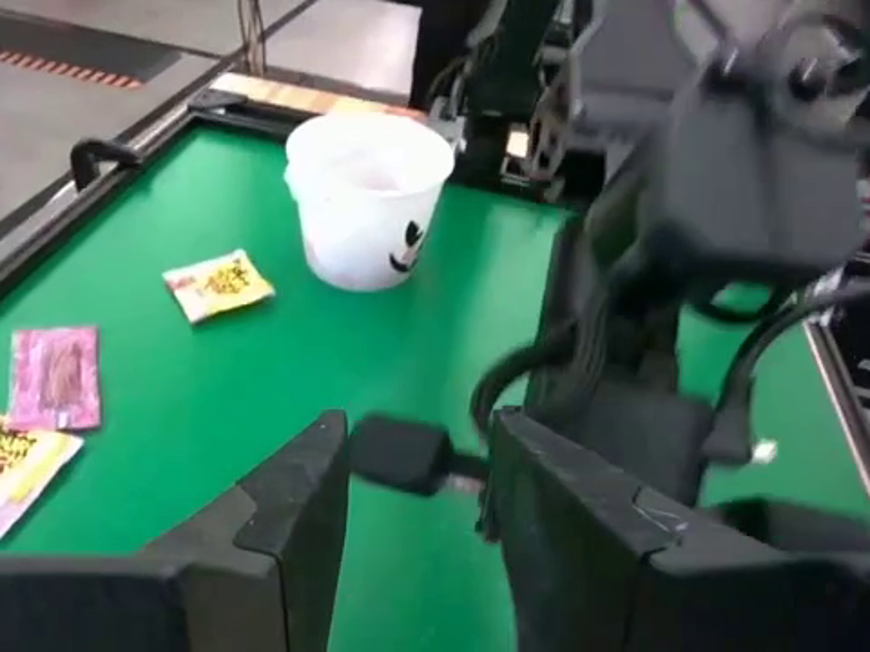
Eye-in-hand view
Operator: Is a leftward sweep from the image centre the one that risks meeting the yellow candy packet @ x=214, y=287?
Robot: yes
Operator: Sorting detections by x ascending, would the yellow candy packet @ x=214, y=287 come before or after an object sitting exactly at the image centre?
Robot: before
